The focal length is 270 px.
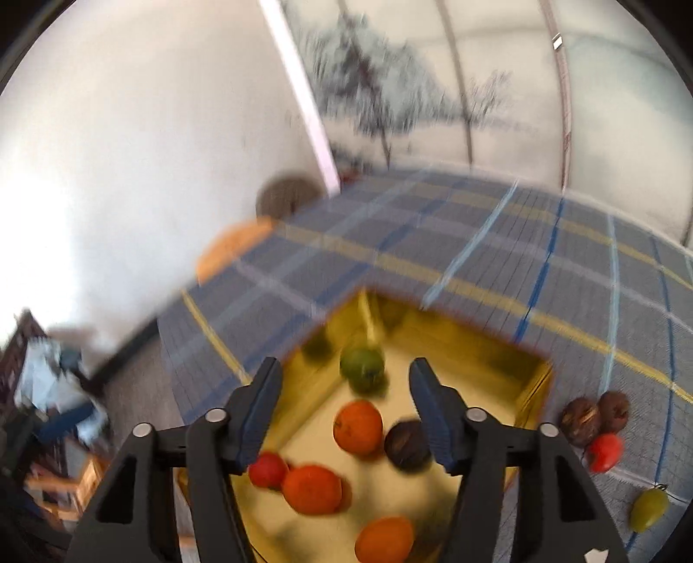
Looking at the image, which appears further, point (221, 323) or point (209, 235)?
point (209, 235)

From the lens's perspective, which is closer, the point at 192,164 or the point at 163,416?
the point at 163,416

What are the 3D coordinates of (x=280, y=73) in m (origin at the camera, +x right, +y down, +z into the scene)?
(-0.403, -1.377, 1.207)

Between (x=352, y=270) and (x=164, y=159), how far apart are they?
1.422 metres

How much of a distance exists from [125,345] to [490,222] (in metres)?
1.939

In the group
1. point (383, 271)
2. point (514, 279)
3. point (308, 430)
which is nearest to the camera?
point (308, 430)

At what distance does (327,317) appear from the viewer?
216mm

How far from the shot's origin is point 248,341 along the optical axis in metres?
0.288

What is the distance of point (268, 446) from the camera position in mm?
190

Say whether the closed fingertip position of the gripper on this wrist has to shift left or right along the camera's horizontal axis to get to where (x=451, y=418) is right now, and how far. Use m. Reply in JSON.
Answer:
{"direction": "right", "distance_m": 0.032}

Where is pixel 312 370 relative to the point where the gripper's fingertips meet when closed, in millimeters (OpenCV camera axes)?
(-29, 28, 92)

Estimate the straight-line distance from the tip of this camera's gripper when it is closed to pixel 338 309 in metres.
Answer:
0.095

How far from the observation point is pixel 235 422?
69 mm

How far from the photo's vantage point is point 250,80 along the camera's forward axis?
1.130 m

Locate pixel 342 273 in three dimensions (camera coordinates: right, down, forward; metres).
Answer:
(-0.002, -0.025, 0.332)

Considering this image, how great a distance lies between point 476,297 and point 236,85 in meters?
1.669

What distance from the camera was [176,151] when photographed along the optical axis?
1093 mm

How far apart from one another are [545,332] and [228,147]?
64.56 inches

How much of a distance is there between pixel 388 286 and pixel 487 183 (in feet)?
1.107

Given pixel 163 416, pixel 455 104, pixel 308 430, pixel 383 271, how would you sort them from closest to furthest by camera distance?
pixel 308 430
pixel 383 271
pixel 455 104
pixel 163 416

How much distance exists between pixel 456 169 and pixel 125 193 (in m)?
1.539

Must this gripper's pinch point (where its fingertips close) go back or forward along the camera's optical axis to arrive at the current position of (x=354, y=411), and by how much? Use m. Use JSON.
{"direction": "forward", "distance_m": 0.030}

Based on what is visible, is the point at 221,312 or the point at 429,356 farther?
the point at 221,312

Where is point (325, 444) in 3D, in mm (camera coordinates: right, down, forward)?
(-15, 117, 184)

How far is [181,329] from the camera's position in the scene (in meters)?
0.339

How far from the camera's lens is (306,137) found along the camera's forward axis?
1.543 m

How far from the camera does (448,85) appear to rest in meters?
0.778
